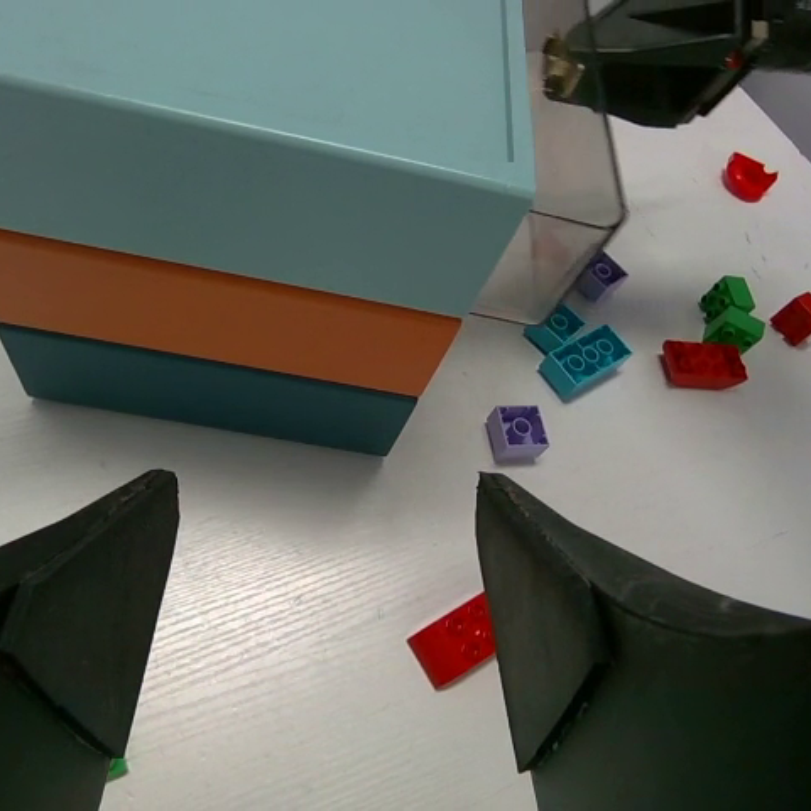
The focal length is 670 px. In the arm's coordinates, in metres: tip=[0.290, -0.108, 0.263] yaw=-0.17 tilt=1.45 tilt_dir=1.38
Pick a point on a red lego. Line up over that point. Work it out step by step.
Red lego: pixel (455, 642)
Where the gripper would land: (245, 684)
Gap right in the picture ≈ 0.115 m
Gap up in the picture ≈ 0.024 m
Picture right, in the arm's axes = (cos(yaw), sin(yaw)) = (cos(-0.17), sin(-0.17)) = (0.986, -0.169)
Picture up, in the arm's axes = (-sin(yaw), cos(yaw)) = (0.169, 0.986)
Move = gap right × picture right + gap up × picture up = 0.115 × (0.986, -0.169) + 0.024 × (0.169, 0.986) = (0.117, 0.004) m
New position = tip + move = (0.290, -0.108) + (0.117, 0.004) = (0.407, -0.104) m
Distance to move = √(0.117² + 0.004²) = 0.117 m
Already lined up (within 0.02 m)? 0.117 ≥ 0.02, so no
